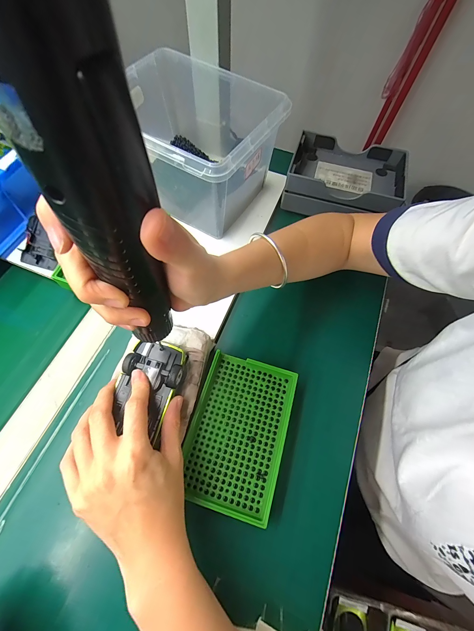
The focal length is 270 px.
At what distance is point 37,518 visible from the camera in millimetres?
250

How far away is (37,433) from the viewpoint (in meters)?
0.27

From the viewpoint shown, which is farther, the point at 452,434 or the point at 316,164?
the point at 316,164

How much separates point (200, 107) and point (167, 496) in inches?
18.76

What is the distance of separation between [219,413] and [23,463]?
0.638ft

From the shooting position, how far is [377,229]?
257 mm

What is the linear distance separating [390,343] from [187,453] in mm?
1094

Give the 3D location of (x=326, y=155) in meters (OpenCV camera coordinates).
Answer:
(0.132, -0.236, 0.391)

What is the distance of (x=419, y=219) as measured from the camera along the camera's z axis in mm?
227

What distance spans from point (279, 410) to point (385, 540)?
0.28m

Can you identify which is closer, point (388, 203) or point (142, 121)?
point (388, 203)

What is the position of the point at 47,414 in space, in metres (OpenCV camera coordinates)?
(-0.198, 0.103, 0.277)

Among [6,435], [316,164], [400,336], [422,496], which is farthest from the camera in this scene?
[400,336]

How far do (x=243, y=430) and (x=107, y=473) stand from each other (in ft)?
0.41

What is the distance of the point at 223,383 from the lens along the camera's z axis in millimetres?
282

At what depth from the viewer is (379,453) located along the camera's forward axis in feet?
1.13

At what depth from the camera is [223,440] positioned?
0.850 feet

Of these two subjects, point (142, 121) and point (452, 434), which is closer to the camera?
point (452, 434)

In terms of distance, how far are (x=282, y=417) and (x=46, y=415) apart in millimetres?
244

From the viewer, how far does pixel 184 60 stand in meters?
0.34

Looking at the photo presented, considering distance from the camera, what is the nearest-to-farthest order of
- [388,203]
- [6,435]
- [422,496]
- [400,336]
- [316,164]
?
1. [422,496]
2. [6,435]
3. [388,203]
4. [316,164]
5. [400,336]

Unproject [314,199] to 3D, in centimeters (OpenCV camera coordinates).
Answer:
(10.7, -16.0, 36.6)

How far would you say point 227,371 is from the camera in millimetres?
288
